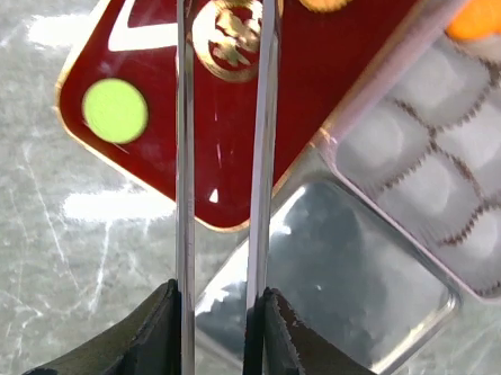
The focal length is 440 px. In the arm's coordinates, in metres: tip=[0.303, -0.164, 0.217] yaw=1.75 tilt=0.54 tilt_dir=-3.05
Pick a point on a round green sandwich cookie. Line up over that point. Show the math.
Round green sandwich cookie: at (113, 105)
Spot straight below the gripper: (221, 176)
Gap right in the image: about -0.076 m
Gap up in the image: about 0.052 m
Image right, in the arm's axes = (cos(yaw), sin(yaw)) = (cos(1.75), sin(1.75)) = (-0.178, 0.984)
Image up, in the arm's axes = (-sin(yaw), cos(yaw)) = (-0.984, -0.178)
Move = gap right * image right + gap up * image up = -0.076 * (-0.178, 0.984) + 0.052 * (-0.984, -0.178) = (-0.038, -0.084) m
Target = tip + move = (0.303, -0.164) + (-0.038, -0.084) = (0.265, -0.248) m
Length of the move = sqrt((-0.038)^2 + (-0.084)^2) = 0.092 m
Lined up before moving (within 0.02 m)? 0.092 >= 0.02, so no
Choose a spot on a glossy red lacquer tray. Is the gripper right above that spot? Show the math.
Glossy red lacquer tray: at (328, 48)
Spot straight below the gripper: (221, 176)
Gap right in the image: about 0.074 m
Gap up in the image: about 0.091 m
Image right, in the arm's axes = (cos(yaw), sin(yaw)) = (cos(1.75), sin(1.75)) = (-0.178, 0.984)
Image up, in the arm's axes = (-sin(yaw), cos(yaw)) = (-0.984, -0.178)
Move = gap right * image right + gap up * image up = 0.074 * (-0.178, 0.984) + 0.091 * (-0.984, -0.178) = (-0.103, 0.057) m
Target = tip + move = (0.303, -0.164) + (-0.103, 0.057) = (0.200, -0.107) m
Length of the move = sqrt((-0.103)^2 + 0.057^2) = 0.118 m
Lined up (within 0.02 m)? 0.118 >= 0.02, so no
